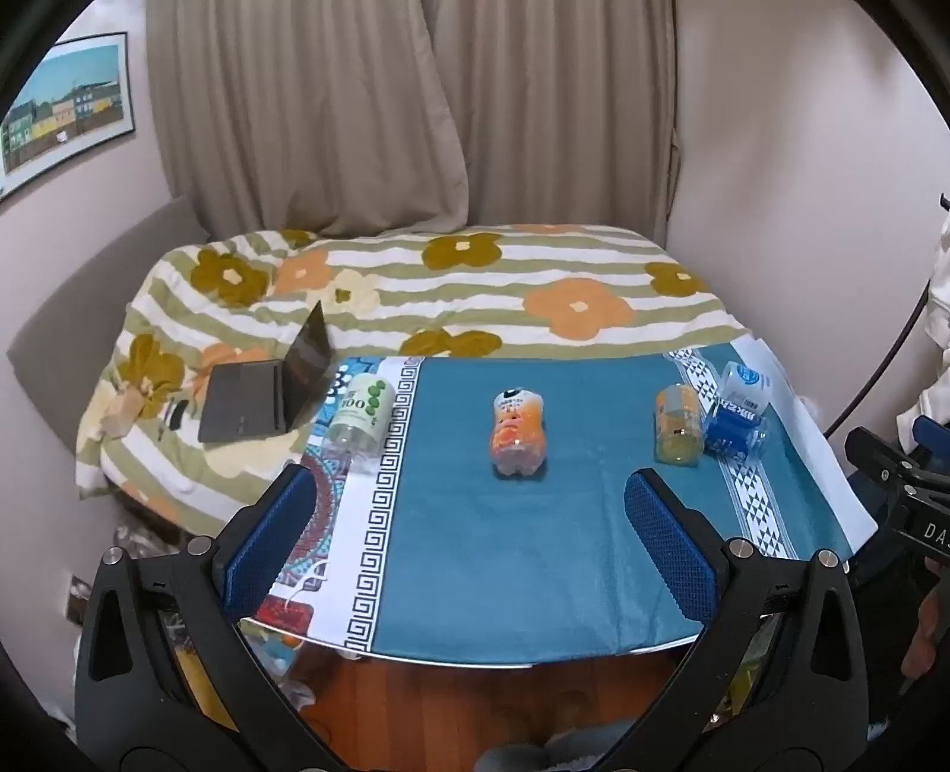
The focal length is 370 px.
Which side of the green-dotted cup at (x=357, y=420), left or right in the image, would need padding to protect it from a sideways knock against the orange-printed cup at (x=517, y=433)?
Answer:
Right.
In this frame rotated by 180 degrees, is the open laptop to the left or right of the blue cup at (x=735, y=429)?
Answer:
Right.
Suppose a radar at the camera lens pinged once. Would the echo off the orange-printed cup at (x=517, y=433) arrive after the echo off the open laptop?
Answer:
No.
Starting at the white cup at (x=746, y=386) and applying the offset to the orange-printed cup at (x=517, y=433) twice, on which side of the orange-printed cup at (x=517, y=433) do you land, right or left?
Answer:
Left.
Moving the open laptop the least distance sideways to touch a side border, which border, right or left, would it touch?
Answer:
Left.
Lowering the maximum range of a depth filter until one of the open laptop or the green-dotted cup at (x=357, y=420) is dropped, which goes first?
Answer:
The open laptop.
